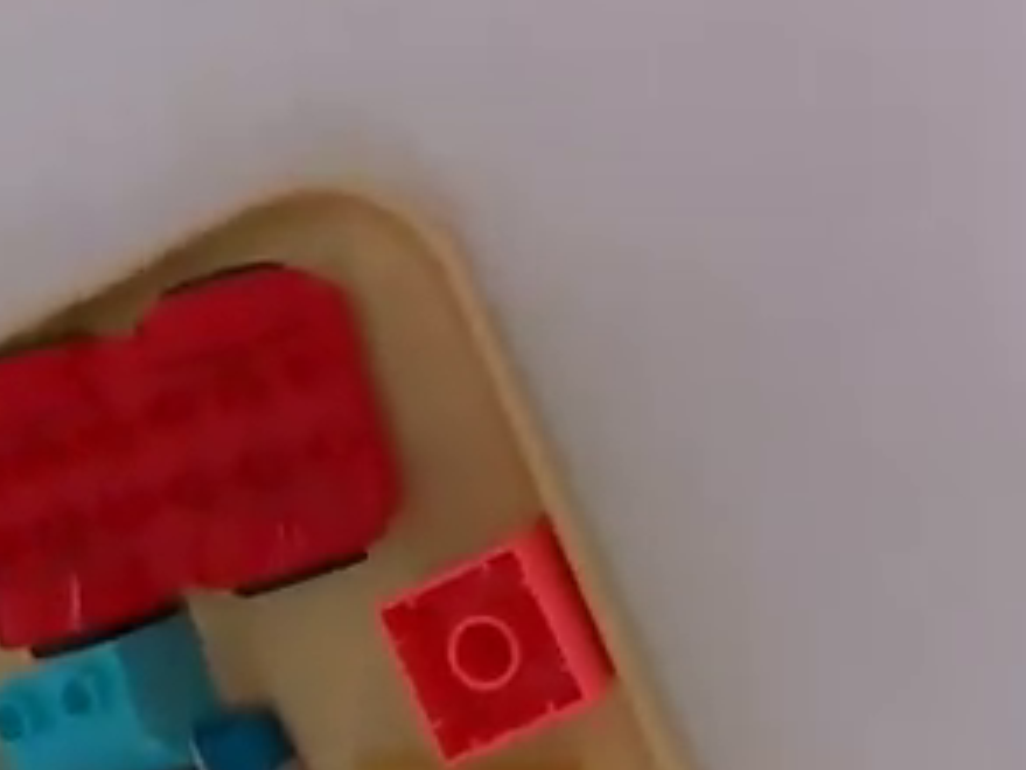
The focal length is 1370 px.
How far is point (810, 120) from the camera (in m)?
0.258
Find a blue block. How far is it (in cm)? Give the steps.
Position in the image: (103, 715)
Endpoints: (9, 751), (211, 682)
Span in the image = sqrt((211 - 9)^2 + (751 - 682)^2) = 213 px
Real span ≈ 4.0 cm
Depth = focal length * real span / span in the image = 1370 * 4.0 / 213 = 25.7 cm
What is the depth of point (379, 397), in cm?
27.8
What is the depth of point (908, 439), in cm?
25.2
